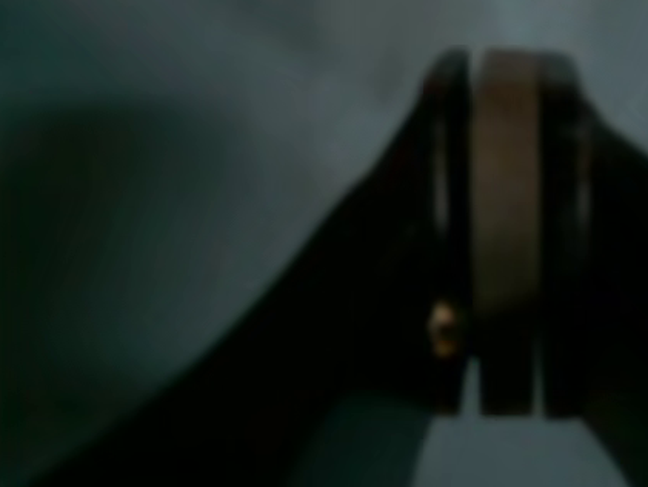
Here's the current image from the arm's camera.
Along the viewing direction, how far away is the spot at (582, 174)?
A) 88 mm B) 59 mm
A) 88 mm
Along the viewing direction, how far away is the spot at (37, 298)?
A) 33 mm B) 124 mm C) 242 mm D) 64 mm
C) 242 mm
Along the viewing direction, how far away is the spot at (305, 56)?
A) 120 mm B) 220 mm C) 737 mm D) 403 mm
B) 220 mm
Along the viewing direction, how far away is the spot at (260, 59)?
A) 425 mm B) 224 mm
B) 224 mm
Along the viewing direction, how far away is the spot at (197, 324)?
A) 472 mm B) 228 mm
B) 228 mm
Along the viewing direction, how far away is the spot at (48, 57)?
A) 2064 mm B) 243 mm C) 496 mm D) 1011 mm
B) 243 mm
